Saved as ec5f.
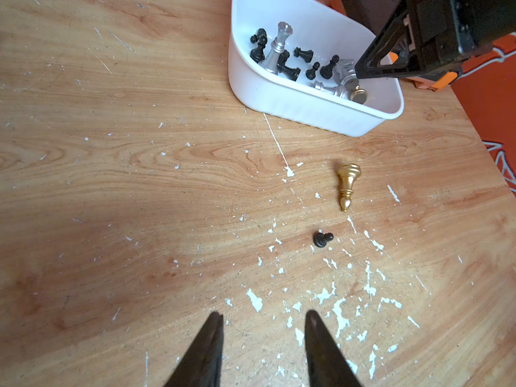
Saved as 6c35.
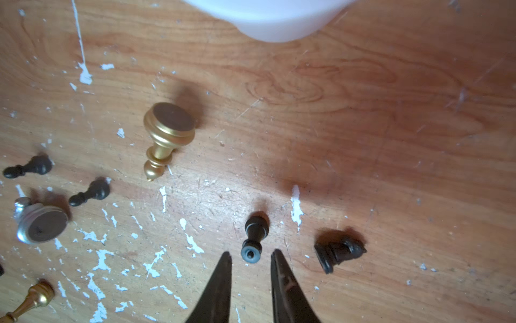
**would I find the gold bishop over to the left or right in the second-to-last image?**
right

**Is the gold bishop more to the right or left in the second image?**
left

